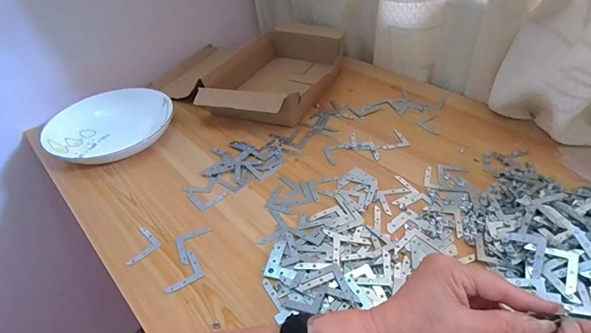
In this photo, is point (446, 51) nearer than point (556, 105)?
No

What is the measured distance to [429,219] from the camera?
418 mm

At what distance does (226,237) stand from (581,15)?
51.6cm

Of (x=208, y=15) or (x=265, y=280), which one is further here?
(x=208, y=15)

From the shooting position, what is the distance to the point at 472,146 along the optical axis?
52.7cm

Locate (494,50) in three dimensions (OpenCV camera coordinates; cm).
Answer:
(30.8, -18.0, 53.7)

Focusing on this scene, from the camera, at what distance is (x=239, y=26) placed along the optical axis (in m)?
1.095

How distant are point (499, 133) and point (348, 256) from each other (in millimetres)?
347

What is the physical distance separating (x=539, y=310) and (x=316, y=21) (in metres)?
0.742

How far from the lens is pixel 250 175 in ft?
1.656

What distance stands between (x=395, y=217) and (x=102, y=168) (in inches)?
17.20

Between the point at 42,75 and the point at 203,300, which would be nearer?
the point at 203,300

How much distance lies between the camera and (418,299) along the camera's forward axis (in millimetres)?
241

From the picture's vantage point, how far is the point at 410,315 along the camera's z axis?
9.31 inches

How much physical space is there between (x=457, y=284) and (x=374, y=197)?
0.715 ft

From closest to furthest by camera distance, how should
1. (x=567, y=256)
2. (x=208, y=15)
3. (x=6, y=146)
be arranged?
1. (x=567, y=256)
2. (x=6, y=146)
3. (x=208, y=15)

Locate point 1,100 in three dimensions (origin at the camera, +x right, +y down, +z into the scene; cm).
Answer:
(-52.2, -11.7, 61.6)

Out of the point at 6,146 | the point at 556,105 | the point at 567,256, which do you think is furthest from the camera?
the point at 6,146

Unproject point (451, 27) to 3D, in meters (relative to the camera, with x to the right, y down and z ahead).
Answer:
(0.285, -0.253, 0.633)

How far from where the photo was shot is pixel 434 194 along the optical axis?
452 millimetres

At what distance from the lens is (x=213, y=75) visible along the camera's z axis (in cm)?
68.4

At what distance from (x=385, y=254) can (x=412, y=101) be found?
1.175 ft

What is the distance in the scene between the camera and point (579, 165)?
0.479 metres
